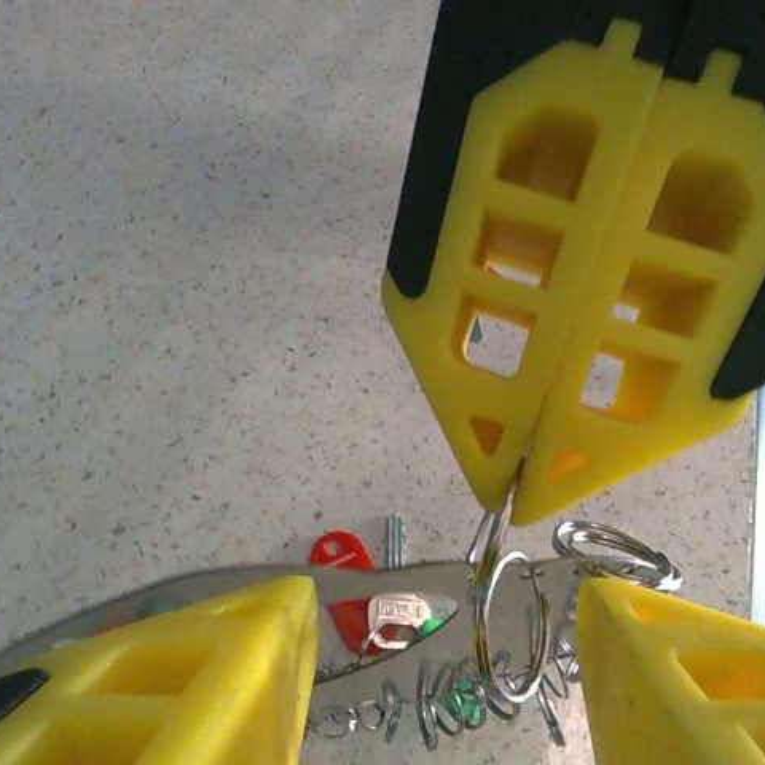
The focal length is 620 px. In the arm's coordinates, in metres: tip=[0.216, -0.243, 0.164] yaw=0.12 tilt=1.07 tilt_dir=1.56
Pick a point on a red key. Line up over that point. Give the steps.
Red key: at (340, 550)
Going straight down, the gripper lands at: (354, 710)
Gap right in the picture ≈ -0.010 m
Gap up in the picture ≈ 0.056 m
Picture right, in the arm's axes = (cos(yaw), sin(yaw)) = (cos(0.12), sin(0.12)) = (0.993, 0.120)
Picture up, in the arm's axes = (-sin(yaw), cos(yaw)) = (-0.120, 0.993)
Move = gap right * picture right + gap up * picture up = -0.010 * (0.993, 0.120) + 0.056 * (-0.120, 0.993) = (-0.017, 0.054) m
Target = tip + move = (0.216, -0.243) + (-0.017, 0.054) = (0.199, -0.189) m
Distance to move = sqrt((-0.017)^2 + 0.054^2) = 0.057 m
Lined up before the move (within 0.02 m)? 0.057 >= 0.02, so no
